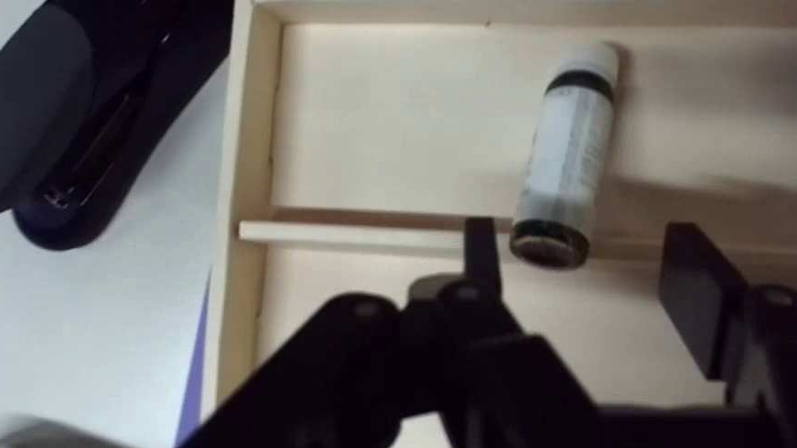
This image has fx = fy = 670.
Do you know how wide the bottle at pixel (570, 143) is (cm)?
About 2.4 cm across.
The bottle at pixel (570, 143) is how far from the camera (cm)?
Estimated at 21.7 cm.
